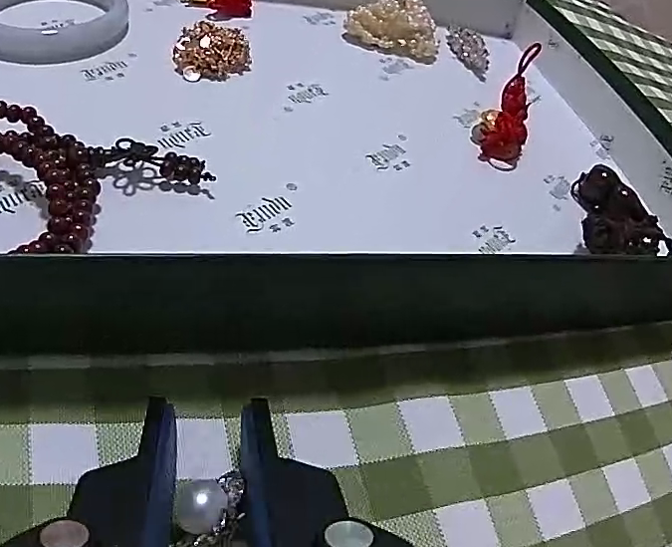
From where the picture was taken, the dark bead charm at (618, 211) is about two hundred twenty-four millimetres away.
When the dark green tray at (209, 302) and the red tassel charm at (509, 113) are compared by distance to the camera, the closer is the dark green tray.
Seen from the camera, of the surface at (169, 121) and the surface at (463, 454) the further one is the surface at (169, 121).
